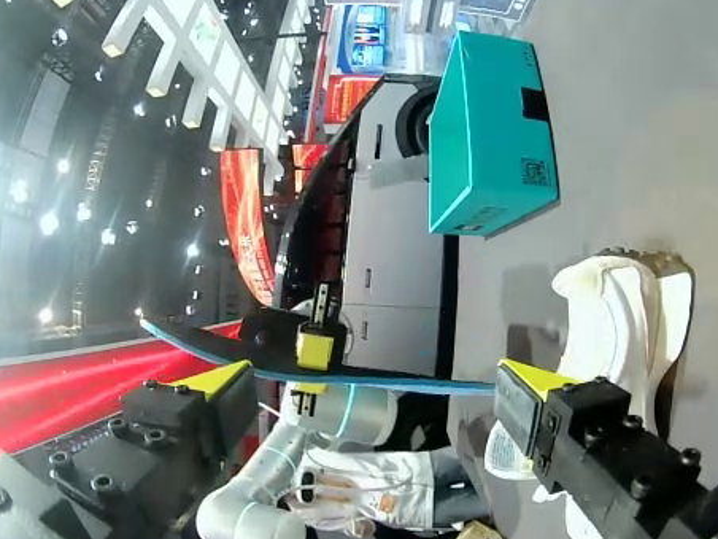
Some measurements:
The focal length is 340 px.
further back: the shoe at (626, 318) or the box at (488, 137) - the box
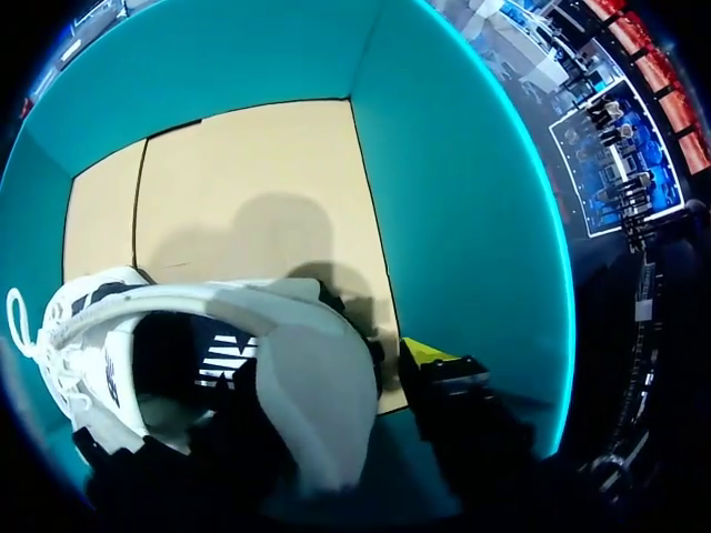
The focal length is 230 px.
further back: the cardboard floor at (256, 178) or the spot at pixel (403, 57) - the cardboard floor at (256, 178)
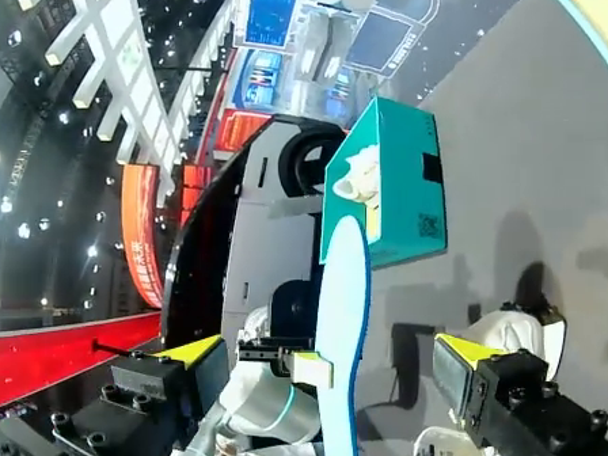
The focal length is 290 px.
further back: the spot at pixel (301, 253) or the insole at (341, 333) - the spot at pixel (301, 253)
